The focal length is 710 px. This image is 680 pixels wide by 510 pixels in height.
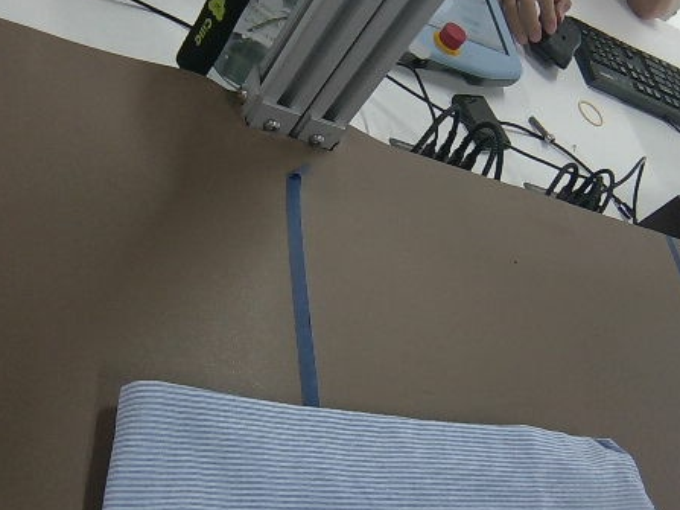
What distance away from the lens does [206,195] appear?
39.9 centimetres

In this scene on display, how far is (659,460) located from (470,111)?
42.8cm

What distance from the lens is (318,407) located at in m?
0.357

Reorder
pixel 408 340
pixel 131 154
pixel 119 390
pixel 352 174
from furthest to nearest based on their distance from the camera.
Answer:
pixel 352 174, pixel 408 340, pixel 131 154, pixel 119 390

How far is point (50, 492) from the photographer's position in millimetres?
274

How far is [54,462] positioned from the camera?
0.281 meters

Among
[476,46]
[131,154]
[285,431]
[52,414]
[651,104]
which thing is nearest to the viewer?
[52,414]

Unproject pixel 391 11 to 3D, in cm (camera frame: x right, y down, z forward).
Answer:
(2.8, -13.1, 38.6)

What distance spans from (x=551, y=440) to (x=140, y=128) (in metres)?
0.305

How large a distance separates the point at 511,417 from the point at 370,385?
10.3 cm

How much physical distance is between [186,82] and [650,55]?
0.944 m

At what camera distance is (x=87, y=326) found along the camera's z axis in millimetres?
320

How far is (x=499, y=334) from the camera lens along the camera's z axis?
467mm

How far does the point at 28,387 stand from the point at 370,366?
0.589ft

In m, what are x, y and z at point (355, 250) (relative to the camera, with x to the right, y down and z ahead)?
(0.009, -0.003, 0.437)

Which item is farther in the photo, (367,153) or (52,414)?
(367,153)

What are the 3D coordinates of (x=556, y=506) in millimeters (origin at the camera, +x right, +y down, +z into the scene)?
(125, 145, 406)

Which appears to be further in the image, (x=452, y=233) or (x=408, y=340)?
(x=452, y=233)

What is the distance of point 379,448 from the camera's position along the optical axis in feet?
1.193

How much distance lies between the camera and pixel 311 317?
39.0 cm

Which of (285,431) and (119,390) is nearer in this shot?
(119,390)

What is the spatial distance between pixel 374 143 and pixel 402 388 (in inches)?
7.43

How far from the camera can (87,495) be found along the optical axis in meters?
0.281
